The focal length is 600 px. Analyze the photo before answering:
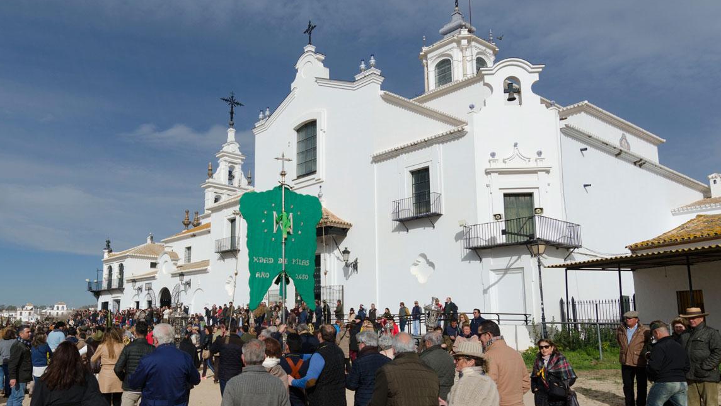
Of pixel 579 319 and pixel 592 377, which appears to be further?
pixel 579 319

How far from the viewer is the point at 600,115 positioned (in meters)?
28.6

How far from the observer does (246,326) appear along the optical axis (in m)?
19.0

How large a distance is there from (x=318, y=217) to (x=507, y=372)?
17.8 m

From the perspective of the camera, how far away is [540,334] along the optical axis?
786 inches

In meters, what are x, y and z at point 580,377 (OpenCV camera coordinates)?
(5.14, 4.11, 14.60)

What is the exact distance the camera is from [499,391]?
6.27 metres

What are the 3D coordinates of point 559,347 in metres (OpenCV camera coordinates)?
(6.04, 4.39, 18.87)

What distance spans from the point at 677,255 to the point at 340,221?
14005 mm

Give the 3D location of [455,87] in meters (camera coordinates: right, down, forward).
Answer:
(4.66, -5.67, 29.72)

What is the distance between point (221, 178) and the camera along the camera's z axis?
4327cm

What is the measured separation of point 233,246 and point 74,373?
1125 inches

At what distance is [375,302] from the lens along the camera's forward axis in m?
25.4

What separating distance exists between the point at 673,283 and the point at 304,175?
1673 cm

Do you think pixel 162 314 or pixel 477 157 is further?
pixel 162 314

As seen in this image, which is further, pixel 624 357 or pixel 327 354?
pixel 624 357

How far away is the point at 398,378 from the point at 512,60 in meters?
20.0

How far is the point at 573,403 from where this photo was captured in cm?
787

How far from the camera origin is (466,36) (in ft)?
108

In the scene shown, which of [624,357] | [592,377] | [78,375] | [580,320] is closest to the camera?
[78,375]

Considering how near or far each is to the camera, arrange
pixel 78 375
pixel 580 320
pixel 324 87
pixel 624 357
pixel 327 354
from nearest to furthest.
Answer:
1. pixel 78 375
2. pixel 327 354
3. pixel 624 357
4. pixel 580 320
5. pixel 324 87

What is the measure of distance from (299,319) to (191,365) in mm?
16049

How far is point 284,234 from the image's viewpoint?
20968mm
